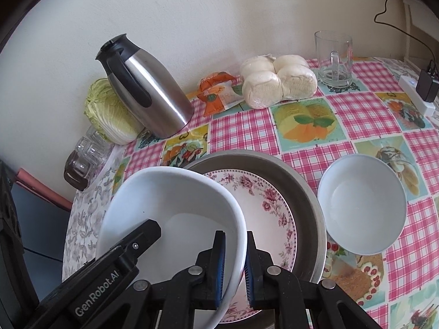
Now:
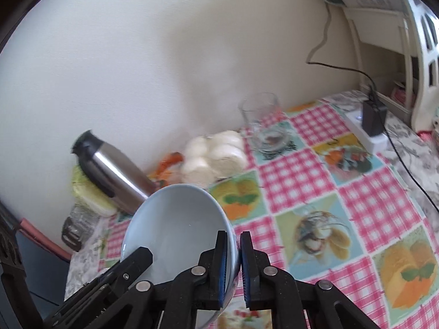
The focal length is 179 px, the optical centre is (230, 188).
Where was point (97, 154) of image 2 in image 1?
[130, 59]
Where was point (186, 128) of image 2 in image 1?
[234, 51]
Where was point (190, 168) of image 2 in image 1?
[261, 78]
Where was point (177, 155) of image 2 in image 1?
[225, 75]
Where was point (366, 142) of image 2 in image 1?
[420, 104]
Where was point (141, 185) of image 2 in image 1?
[177, 102]
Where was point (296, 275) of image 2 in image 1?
[382, 203]
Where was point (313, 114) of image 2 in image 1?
[369, 67]
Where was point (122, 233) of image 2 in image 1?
[146, 159]
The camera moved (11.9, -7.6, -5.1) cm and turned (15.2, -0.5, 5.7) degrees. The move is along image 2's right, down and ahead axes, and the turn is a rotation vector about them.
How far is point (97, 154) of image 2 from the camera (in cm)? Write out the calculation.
Same point in image 1: (130, 59)
Lens distortion: too large to triangulate
Depth ~ 34.4 cm
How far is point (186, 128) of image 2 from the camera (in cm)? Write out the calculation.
Same point in image 1: (234, 51)
Lens distortion: too large to triangulate
Depth ~ 52.5 cm
